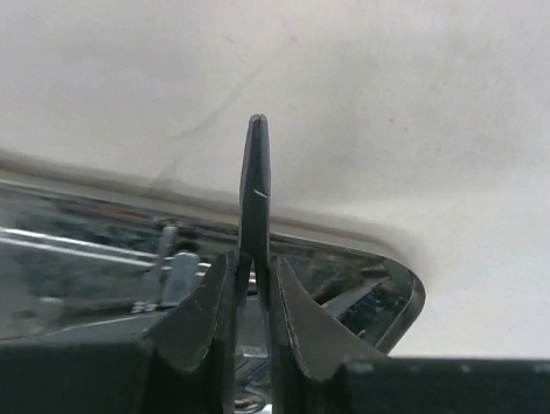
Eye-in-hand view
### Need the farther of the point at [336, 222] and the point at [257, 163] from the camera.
It's the point at [336, 222].

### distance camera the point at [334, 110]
I'd estimate 141 millimetres.

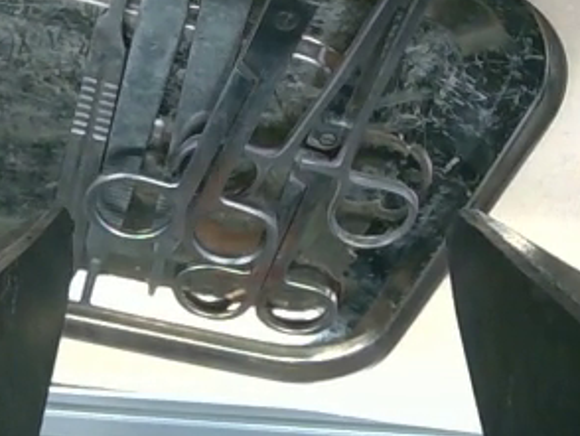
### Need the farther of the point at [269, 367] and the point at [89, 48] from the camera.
It's the point at [269, 367].

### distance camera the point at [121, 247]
I'd estimate 236 millimetres.

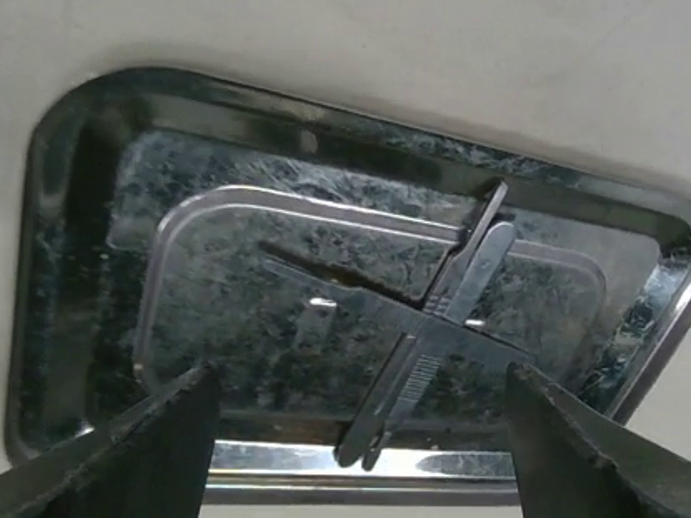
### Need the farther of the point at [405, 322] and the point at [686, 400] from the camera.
It's the point at [686, 400].

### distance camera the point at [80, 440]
I'd estimate 103 millimetres.

